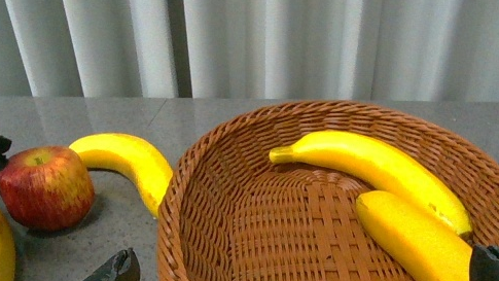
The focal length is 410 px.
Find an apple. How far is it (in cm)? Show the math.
Location: (44, 181)
Edge pixels: (32, 148), (59, 229)
Apparent span = √((59 − 32)² + (229 − 148)²) = 85 px
Real span ≈ 7.2 cm
Depth = focal length × real span / apparent span = 410 × 7.2 / 85 = 34.7 cm
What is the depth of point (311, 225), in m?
0.35
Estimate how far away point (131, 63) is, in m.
0.67
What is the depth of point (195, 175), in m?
0.33
